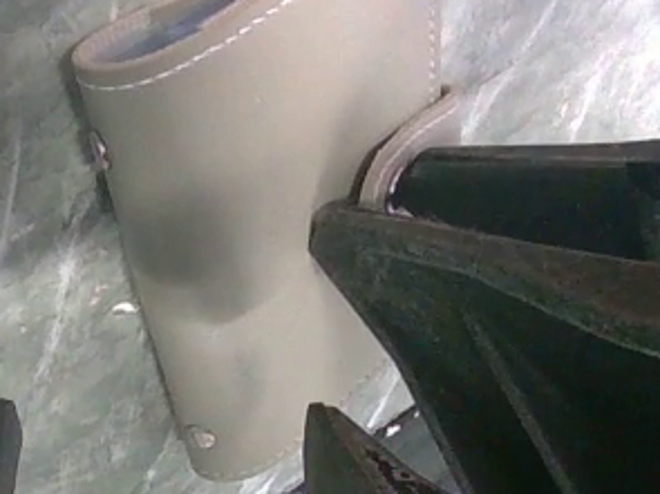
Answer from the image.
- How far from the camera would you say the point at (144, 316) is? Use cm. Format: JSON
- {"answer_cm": 17.4}
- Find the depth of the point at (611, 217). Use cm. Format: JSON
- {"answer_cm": 15.7}
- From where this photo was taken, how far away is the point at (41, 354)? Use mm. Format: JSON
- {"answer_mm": 160}
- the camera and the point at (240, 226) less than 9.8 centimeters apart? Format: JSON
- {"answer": false}
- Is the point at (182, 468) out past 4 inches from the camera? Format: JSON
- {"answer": true}
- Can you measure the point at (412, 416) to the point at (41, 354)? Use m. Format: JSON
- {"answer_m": 0.146}
